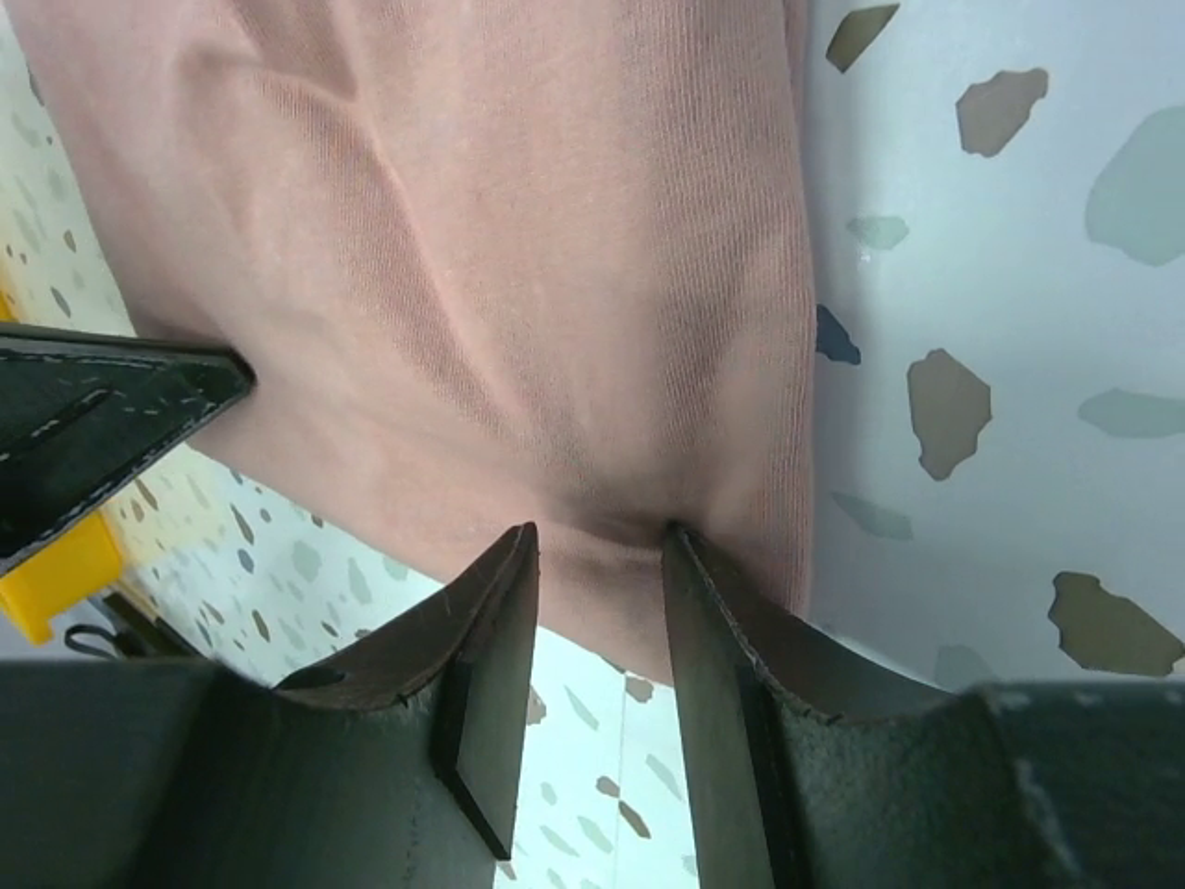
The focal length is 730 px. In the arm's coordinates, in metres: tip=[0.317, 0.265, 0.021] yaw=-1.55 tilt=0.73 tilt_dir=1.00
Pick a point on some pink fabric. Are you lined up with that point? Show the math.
Pink fabric: at (491, 236)
Going straight down, the gripper lands at: (618, 529)
Offset right in the image ≈ -0.028 m
Offset up in the image ≈ 0.058 m
Image right, in the arm's axes = (cos(yaw), sin(yaw)) = (cos(-1.55), sin(-1.55)) = (0.021, -1.000)
Image up, in the arm's axes = (-sin(yaw), cos(yaw)) = (1.000, 0.021)
Move = offset right * image right + offset up * image up = -0.028 * (0.021, -1.000) + 0.058 * (1.000, 0.021) = (0.057, 0.029) m
Target = tip + move = (0.317, 0.265) + (0.057, 0.029) = (0.374, 0.294) m
Distance to move = sqrt(0.057^2 + 0.029^2) = 0.064 m
Lined up (within 0.02 m)? 0.064 >= 0.02, so no
